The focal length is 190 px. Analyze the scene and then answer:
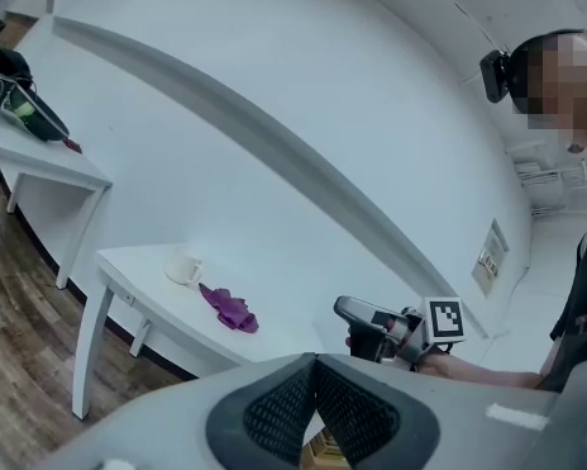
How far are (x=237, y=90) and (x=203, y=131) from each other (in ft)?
0.907

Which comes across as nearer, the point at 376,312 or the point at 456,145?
the point at 376,312

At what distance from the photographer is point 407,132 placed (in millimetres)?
955

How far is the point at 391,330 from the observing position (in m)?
0.228

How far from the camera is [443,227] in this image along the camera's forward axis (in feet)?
3.182

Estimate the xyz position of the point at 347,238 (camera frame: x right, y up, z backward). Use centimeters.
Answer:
(29.7, -1.8, -103.8)

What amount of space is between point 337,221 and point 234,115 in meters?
0.801

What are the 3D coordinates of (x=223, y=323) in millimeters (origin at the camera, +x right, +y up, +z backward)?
(-190, -229, -463)

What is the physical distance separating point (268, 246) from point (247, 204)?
0.236m

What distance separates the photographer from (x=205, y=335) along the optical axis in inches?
14.65

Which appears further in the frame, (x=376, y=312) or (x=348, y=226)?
(x=348, y=226)

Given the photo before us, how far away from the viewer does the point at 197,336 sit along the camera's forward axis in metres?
0.368

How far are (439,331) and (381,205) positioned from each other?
2.626ft

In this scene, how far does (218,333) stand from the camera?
1.338ft

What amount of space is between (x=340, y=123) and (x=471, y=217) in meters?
1.072

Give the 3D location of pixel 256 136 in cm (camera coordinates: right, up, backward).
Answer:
(-20.2, 52.7, -98.7)

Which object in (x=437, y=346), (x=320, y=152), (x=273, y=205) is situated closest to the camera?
(x=437, y=346)

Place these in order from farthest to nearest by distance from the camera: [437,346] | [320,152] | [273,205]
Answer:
[273,205], [320,152], [437,346]

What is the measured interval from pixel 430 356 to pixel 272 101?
1.075 metres

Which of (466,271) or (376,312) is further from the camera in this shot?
(466,271)

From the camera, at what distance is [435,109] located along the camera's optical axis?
1000 millimetres

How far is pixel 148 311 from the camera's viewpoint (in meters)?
0.368

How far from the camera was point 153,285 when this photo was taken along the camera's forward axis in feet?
1.333
